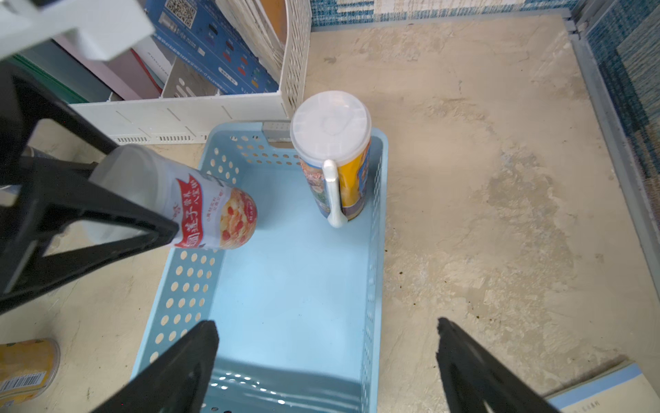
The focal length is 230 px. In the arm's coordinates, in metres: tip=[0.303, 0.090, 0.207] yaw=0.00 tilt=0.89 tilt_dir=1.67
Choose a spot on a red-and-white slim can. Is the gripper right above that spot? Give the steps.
Red-and-white slim can: at (214, 214)
Going straight down, the gripper lands at: (346, 323)
Error right in the picture ~ -0.106 m
Error up in the picture ~ 0.080 m
Picture right, in the arm's axes = (cos(yaw), sin(yaw)) = (cos(0.00), sin(0.00)) = (1.000, 0.000)
Picture up, in the arm's axes = (-sin(yaw), cos(yaw)) = (0.000, 1.000)
Move = error right * picture right + error up * picture up = -0.106 * (1.000, 0.000) + 0.080 * (0.000, 1.000) = (-0.106, 0.080) m
New position = tip + move = (0.303, 0.090) + (-0.106, 0.080) = (0.197, 0.170) m
Length of the move = sqrt((-0.106)**2 + 0.080**2) = 0.133 m
Lined up (within 0.02 m)? 0.133 >= 0.02, so no
